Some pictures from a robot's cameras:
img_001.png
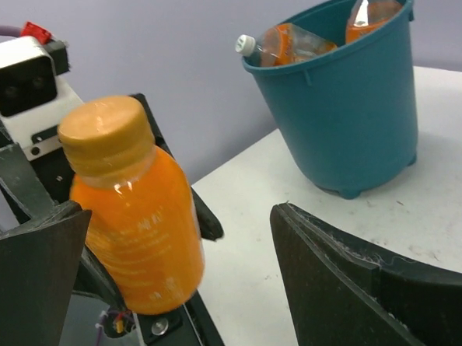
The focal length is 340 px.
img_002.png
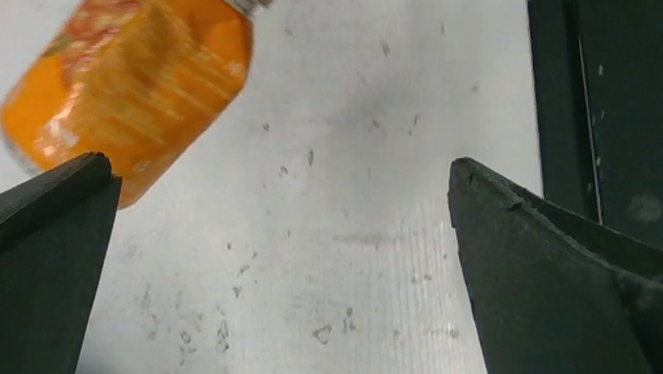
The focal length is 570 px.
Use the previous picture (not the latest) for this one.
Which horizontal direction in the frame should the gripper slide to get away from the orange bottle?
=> right
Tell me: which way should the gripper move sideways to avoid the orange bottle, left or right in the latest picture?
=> right
